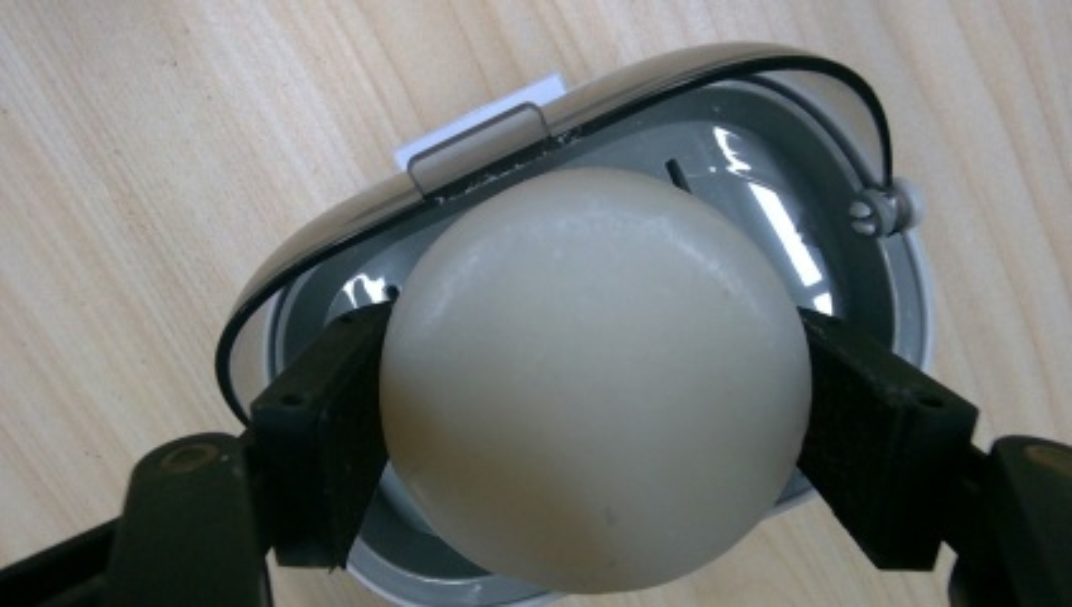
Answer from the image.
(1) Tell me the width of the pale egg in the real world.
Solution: 62 millimeters.
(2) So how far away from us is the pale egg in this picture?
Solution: 75 millimeters.
